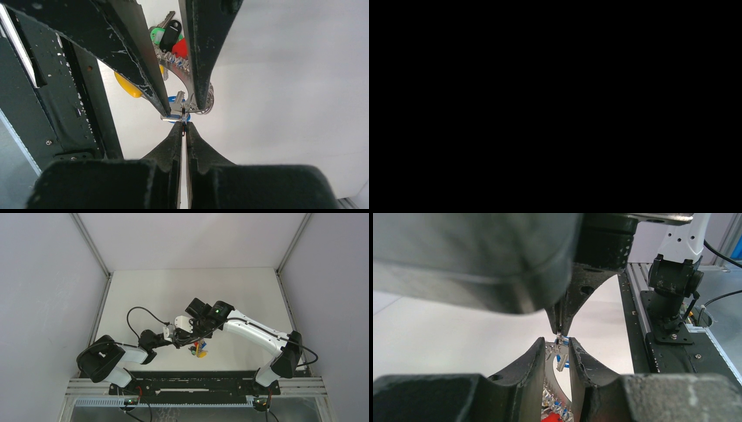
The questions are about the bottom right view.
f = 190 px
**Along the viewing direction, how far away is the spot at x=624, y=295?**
21.0 inches or so.

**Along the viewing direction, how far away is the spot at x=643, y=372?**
13.3 inches or so.

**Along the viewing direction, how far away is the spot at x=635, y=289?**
21.5 inches or so.

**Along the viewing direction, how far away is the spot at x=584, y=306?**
19.6 inches or so.

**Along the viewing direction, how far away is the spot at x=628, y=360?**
13.9 inches or so.

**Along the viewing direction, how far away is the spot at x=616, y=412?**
1.5 inches or so.

